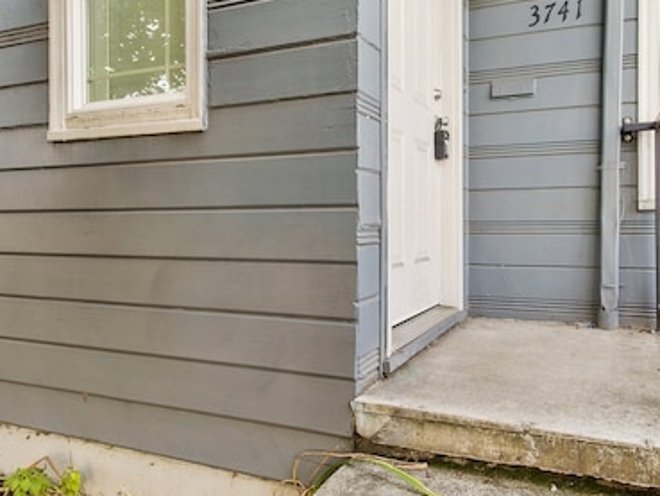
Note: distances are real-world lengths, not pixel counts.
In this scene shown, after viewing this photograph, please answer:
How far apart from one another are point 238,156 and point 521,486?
1257mm

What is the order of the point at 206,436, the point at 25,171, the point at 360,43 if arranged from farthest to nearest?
the point at 25,171, the point at 206,436, the point at 360,43

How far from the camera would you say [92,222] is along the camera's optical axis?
6.68 ft

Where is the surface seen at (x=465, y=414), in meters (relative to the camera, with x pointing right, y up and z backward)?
(0.37, -0.45, -1.44)

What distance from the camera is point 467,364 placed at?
187 cm

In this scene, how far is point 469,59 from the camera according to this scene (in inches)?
101

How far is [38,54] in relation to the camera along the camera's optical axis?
2143mm

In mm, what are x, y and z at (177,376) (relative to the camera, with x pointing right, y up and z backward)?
(-512, -436, -1881)

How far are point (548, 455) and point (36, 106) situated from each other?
218 cm

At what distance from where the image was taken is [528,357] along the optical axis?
1940 mm

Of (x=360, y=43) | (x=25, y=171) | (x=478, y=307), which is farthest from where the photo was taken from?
(x=478, y=307)

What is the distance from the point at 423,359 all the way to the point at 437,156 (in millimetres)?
979

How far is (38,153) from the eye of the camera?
2157 mm

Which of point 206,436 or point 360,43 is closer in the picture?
point 360,43

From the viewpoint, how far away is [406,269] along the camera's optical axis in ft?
7.13

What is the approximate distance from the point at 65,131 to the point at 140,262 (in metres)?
0.59

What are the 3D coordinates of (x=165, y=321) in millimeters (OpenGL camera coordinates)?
(-561, -250, -1897)

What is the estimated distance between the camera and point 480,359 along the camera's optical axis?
1.93 metres

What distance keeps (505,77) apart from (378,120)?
45.8 inches

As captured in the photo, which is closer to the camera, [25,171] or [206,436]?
[206,436]

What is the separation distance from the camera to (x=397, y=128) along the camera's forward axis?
2.03 m

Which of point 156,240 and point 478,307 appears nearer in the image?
point 156,240

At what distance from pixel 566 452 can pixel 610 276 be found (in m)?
1.23
